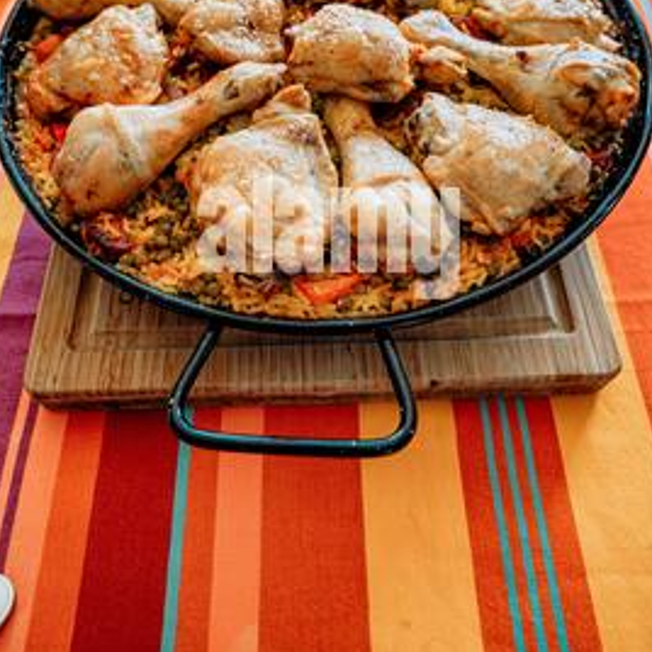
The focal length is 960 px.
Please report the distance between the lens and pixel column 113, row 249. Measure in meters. 0.555m.
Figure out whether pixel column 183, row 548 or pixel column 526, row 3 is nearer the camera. Pixel column 183, row 548.
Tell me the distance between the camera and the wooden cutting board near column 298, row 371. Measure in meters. 0.573m.
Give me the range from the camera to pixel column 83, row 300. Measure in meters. 0.605m.
